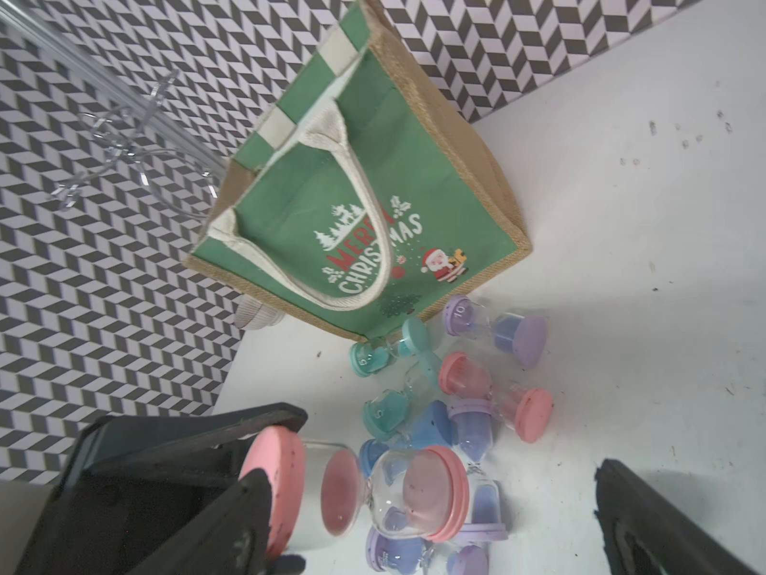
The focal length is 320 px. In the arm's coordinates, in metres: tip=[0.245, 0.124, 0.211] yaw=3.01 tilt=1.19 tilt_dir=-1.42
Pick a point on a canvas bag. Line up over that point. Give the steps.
Canvas bag: at (362, 175)
Spot straight below the gripper: (583, 528)
Gap right in the picture ≈ -0.059 m
Gap up in the picture ≈ 0.210 m
Picture right, in the arm's axes = (cos(yaw), sin(yaw)) = (cos(3.01), sin(3.01)) = (-0.991, 0.131)
Picture up, in the arm's axes = (-sin(yaw), cos(yaw)) = (-0.131, -0.991)
Move = gap right * picture right + gap up * picture up = -0.059 * (-0.991, 0.131) + 0.210 * (-0.131, -0.991) = (0.031, -0.216) m
Target = tip + move = (0.245, 0.124) + (0.031, -0.216) = (0.276, -0.092) m
Distance to move = sqrt(0.031^2 + (-0.216)^2) = 0.218 m
Lined up before moving (within 0.02 m)? 0.218 >= 0.02, so no
